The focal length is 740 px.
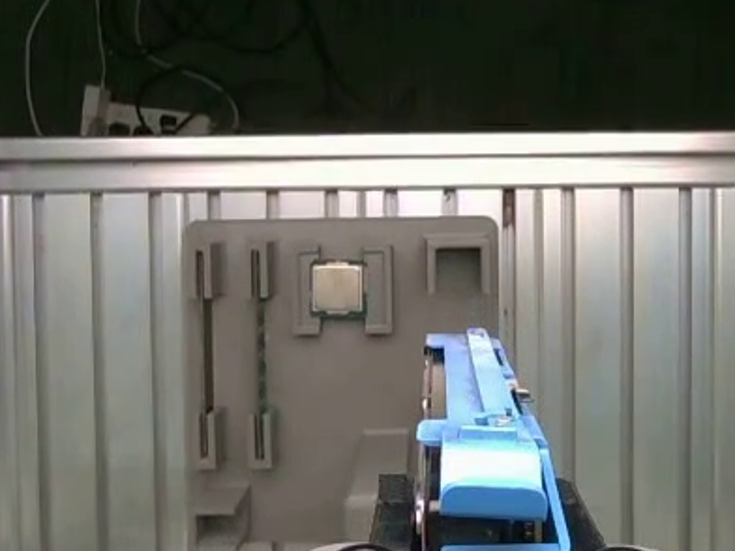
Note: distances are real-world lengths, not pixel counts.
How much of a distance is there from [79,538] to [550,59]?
1.083 metres

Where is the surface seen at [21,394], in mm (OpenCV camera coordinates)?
(-235, 81, 536)

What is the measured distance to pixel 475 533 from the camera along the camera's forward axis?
0.128 metres

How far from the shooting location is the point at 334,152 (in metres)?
0.502

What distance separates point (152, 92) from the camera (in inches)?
53.82

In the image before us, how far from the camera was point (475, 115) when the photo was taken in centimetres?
131.7

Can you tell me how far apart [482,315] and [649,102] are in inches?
38.19

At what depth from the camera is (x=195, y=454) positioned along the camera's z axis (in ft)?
1.637

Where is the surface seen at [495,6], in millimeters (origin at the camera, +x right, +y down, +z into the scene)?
(231, -485, 1293)

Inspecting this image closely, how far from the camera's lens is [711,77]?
50.23 inches

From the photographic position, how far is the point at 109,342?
1.730ft

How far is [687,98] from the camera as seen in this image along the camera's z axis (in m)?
1.284

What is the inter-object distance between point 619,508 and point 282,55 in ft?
3.454

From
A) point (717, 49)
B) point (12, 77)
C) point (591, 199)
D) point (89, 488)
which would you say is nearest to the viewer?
point (591, 199)

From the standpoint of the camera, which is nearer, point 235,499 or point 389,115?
point 235,499

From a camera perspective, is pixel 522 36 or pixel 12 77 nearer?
pixel 522 36

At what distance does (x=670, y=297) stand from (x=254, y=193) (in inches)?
11.52
